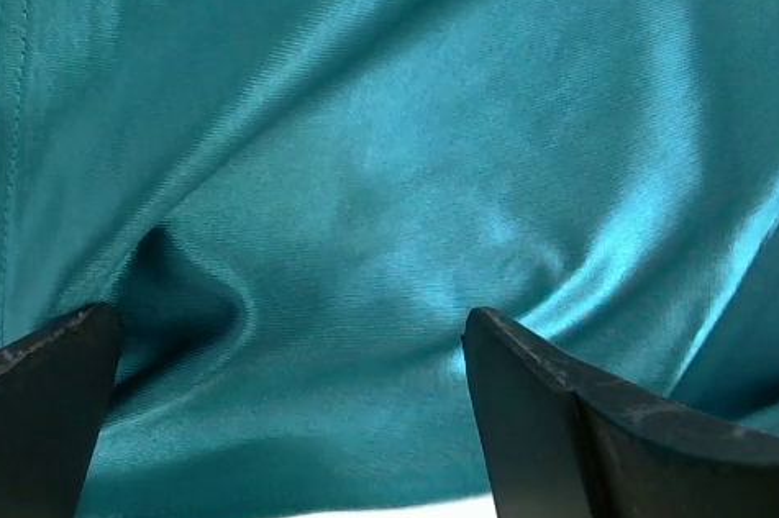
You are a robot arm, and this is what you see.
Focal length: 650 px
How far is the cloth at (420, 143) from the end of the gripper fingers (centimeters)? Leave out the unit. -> 5.5
